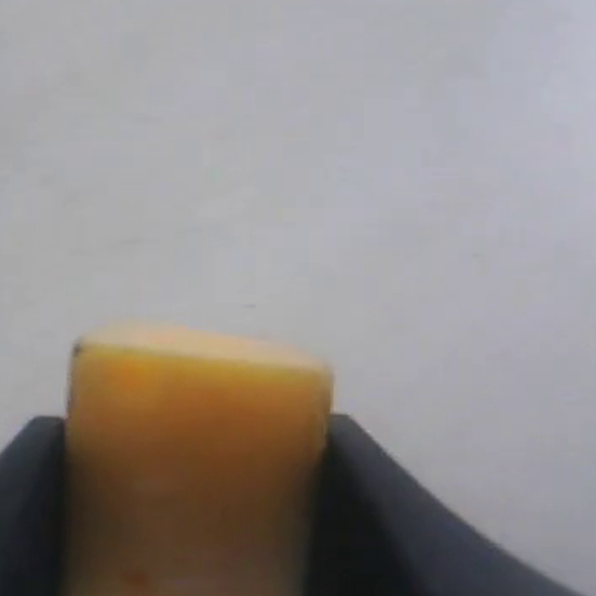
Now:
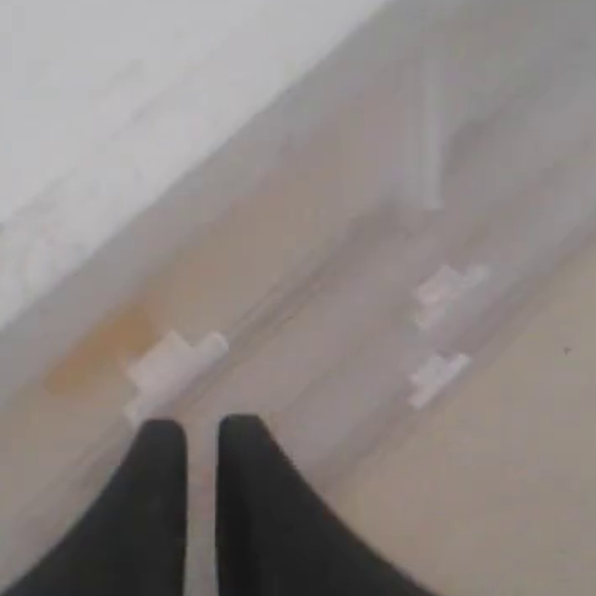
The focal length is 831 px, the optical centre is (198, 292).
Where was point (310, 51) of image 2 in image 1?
out of view
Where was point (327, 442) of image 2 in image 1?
out of view
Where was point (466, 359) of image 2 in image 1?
out of view
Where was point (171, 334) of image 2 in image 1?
out of view
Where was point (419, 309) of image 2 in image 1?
out of view
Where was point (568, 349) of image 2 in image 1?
out of view
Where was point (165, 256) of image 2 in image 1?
out of view
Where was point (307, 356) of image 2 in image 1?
out of view
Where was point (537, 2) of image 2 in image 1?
out of view
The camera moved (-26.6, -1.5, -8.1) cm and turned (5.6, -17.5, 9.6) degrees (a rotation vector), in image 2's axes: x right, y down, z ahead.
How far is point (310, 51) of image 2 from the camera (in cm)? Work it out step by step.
Same point in image 1: out of view, so can't triangulate
Depth ~ 17.2 cm
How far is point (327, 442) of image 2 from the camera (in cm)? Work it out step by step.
Same point in image 1: out of view, so can't triangulate
Depth ~ 33.4 cm
